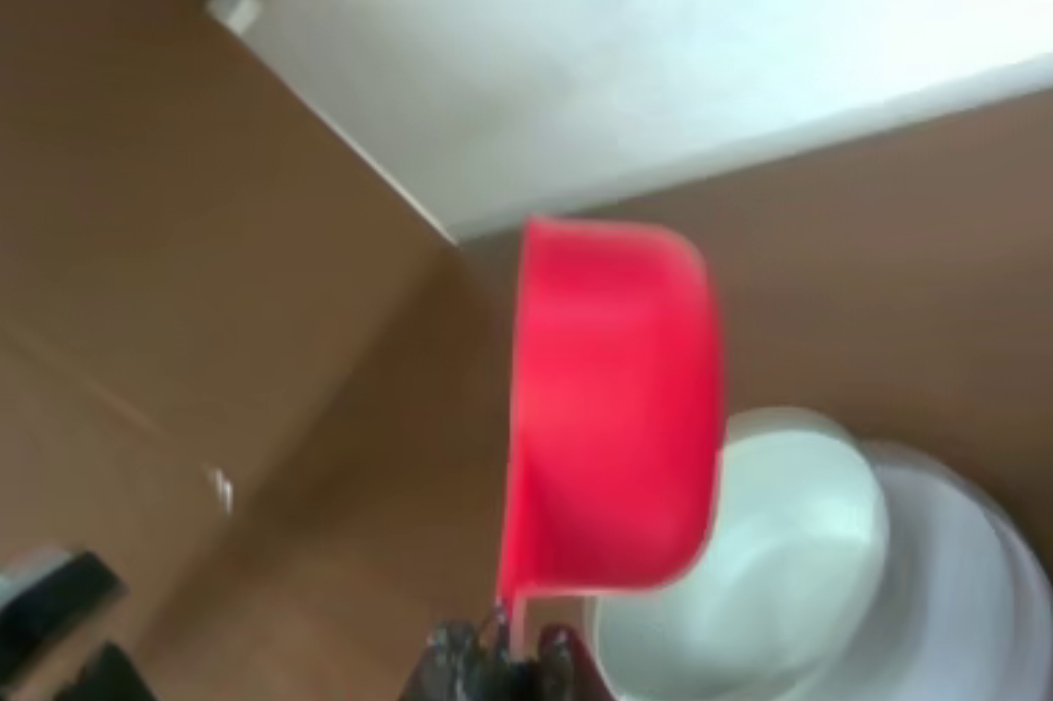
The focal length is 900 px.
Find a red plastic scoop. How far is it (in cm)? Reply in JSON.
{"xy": [619, 422], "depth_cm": 9.6}
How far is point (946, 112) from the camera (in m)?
0.576
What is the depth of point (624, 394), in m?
0.096
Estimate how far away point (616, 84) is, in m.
0.749
